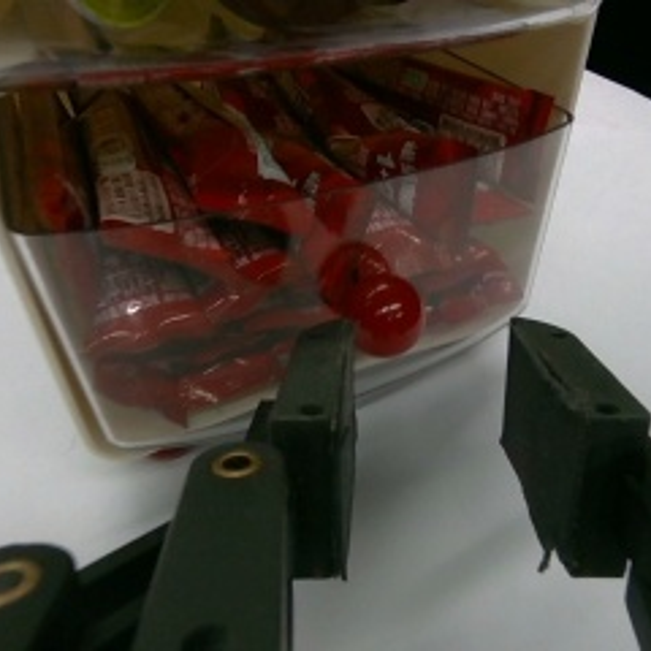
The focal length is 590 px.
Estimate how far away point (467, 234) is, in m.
0.14
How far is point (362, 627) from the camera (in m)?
0.13
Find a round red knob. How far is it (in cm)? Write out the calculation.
Position in the image: (386, 313)
Endpoints: (377, 278), (399, 354)
Span in pixels = √((399 − 377)² + (354 − 278)²) = 79 px
Real span ≈ 1.3 cm
Distance from the camera = focal length × real span / span in pixels = 590 × 1.3 / 79 = 9.7 cm
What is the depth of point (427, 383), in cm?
18.6
